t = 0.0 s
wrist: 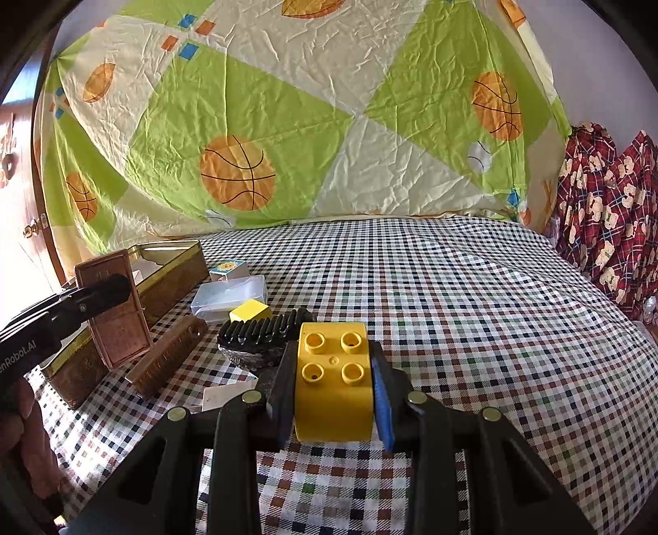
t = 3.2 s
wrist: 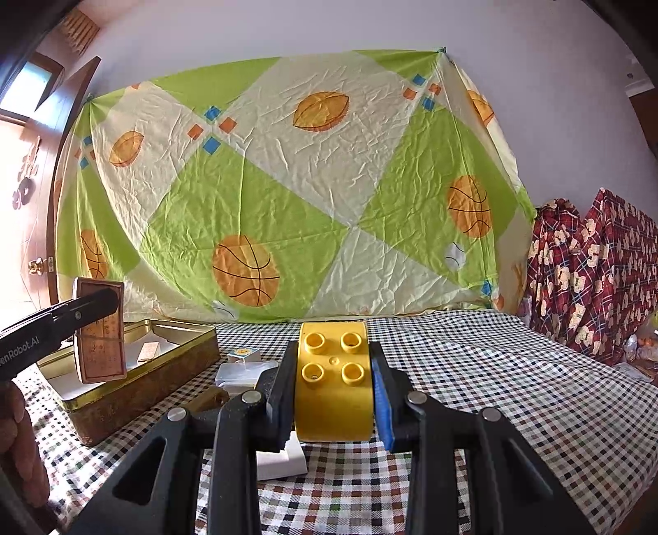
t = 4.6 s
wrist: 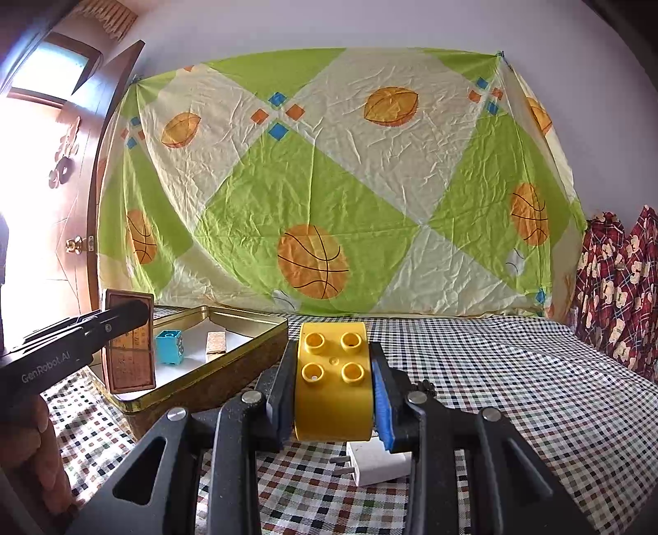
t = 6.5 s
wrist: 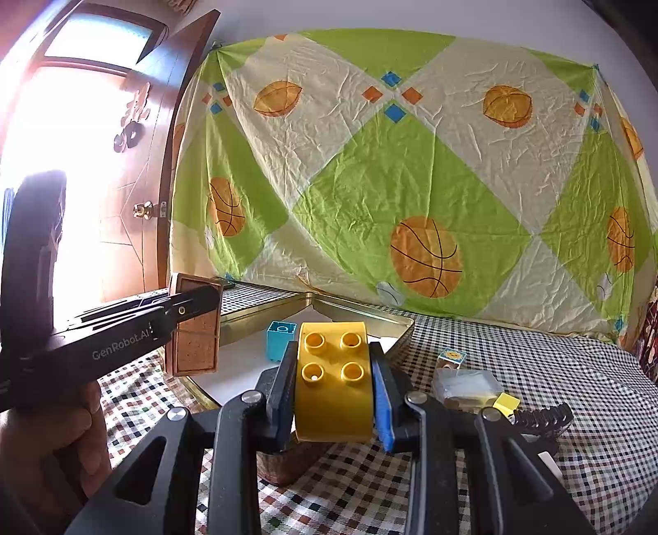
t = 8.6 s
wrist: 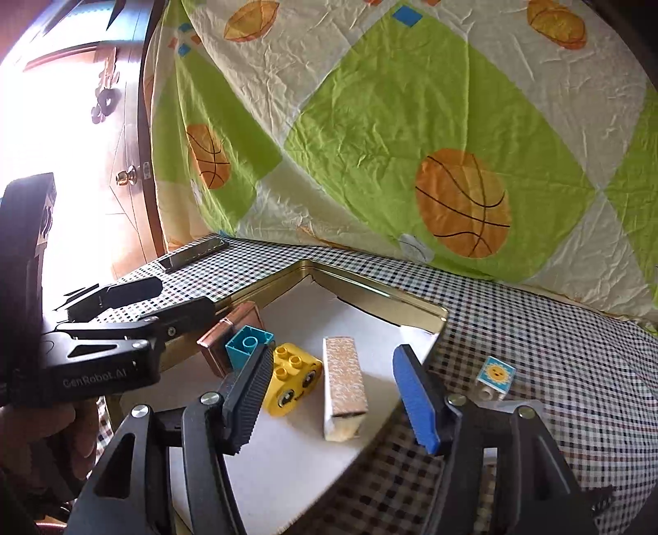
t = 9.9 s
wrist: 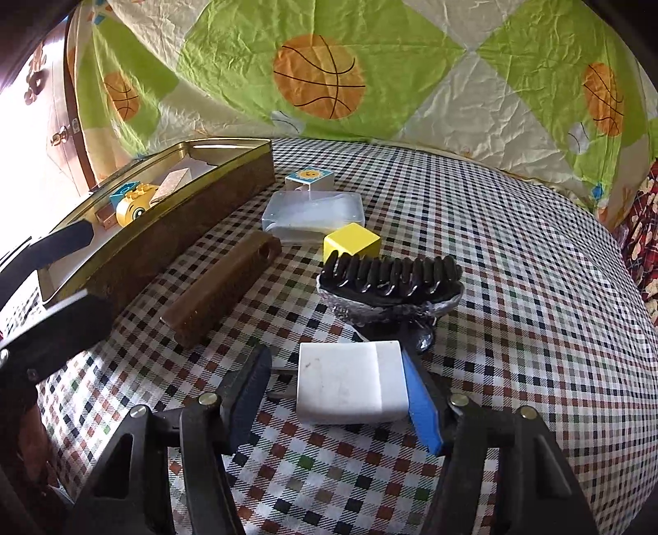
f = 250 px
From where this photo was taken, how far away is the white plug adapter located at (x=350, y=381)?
Approximately 10.1 cm.
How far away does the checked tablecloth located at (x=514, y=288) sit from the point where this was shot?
Approximately 16.6 cm.
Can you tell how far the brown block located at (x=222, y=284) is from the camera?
Approximately 13.7 cm.
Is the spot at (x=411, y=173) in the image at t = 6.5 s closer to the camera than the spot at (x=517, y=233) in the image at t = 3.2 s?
Yes.
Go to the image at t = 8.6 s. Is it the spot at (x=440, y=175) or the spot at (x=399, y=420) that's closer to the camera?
The spot at (x=399, y=420).
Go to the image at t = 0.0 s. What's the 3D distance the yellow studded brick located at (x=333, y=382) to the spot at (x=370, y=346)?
Approximately 2.6 cm.
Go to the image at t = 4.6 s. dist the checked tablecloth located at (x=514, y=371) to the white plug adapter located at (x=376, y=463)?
Approximately 26.9 cm.
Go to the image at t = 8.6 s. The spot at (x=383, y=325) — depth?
Approximately 28.5 cm.
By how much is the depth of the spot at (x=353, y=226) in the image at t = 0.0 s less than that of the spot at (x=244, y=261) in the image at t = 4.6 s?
9.2 cm.
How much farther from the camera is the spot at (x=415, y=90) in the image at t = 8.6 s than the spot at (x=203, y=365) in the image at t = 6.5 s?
9.9 cm.
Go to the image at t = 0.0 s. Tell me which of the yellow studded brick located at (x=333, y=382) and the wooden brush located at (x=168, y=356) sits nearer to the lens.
The yellow studded brick.
